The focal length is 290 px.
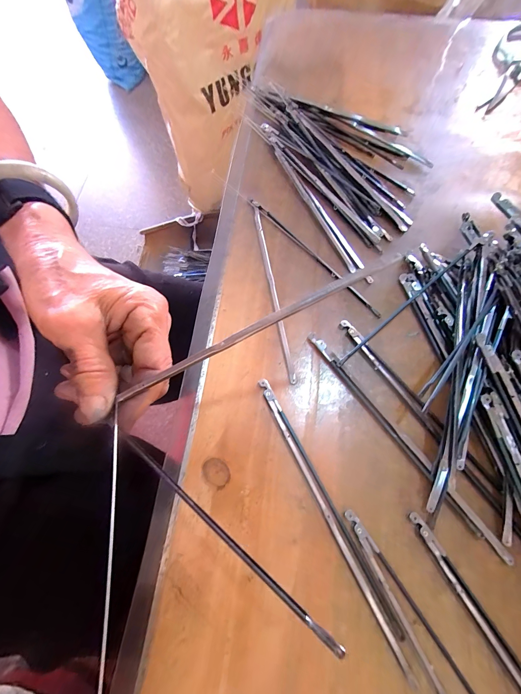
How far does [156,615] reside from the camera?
0.169 metres

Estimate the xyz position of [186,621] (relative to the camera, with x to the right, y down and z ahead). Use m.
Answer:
(-0.043, 0.161, 0.168)

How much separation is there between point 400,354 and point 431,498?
0.335 ft

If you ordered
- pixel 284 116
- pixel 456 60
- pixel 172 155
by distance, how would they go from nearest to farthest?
pixel 284 116 < pixel 456 60 < pixel 172 155

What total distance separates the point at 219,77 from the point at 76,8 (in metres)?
1.244

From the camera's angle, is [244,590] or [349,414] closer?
[244,590]

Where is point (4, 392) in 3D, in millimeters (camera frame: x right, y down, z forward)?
(-212, 37, 237)

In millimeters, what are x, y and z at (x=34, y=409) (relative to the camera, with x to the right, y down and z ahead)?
(-194, 53, 246)

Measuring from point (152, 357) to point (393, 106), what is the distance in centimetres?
41.5

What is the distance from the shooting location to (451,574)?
0.173m

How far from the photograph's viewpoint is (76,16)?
1.262 m

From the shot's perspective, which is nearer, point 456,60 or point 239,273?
point 239,273

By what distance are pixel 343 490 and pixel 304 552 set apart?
0.045 m

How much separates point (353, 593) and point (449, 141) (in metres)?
0.424

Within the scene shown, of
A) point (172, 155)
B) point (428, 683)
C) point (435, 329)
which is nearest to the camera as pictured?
point (428, 683)

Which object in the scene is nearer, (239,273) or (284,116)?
(239,273)

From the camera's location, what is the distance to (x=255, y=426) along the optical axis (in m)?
0.210

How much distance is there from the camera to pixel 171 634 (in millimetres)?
166

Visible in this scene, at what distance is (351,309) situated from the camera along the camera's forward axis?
24.4cm

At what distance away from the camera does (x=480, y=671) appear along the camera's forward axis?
0.160m

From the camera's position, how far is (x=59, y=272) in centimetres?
16.5

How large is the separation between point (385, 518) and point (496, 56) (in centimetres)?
59.0

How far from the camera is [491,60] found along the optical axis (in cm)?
37.6
